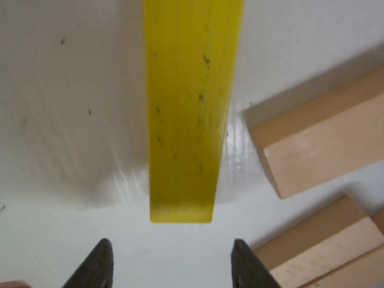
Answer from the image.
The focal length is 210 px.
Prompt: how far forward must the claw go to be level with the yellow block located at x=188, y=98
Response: 0.5 centimeters.

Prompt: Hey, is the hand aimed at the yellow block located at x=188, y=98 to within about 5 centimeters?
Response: Nope.

